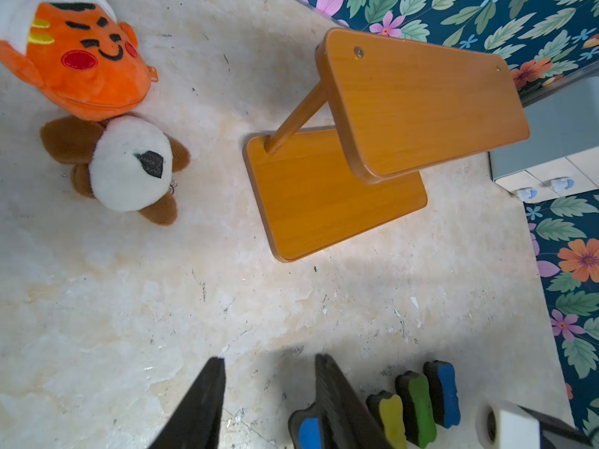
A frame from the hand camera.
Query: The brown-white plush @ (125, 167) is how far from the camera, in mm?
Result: I'd estimate 178 mm.
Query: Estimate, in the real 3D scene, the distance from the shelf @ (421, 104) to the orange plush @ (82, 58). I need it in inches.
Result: I get 9.7 in.
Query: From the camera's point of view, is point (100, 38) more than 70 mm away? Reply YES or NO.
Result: YES
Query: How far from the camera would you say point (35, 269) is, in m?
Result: Close to 0.162 m.
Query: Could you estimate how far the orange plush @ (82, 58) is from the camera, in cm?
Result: Somewhere near 15.7 cm.
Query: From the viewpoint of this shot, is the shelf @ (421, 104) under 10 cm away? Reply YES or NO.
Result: NO
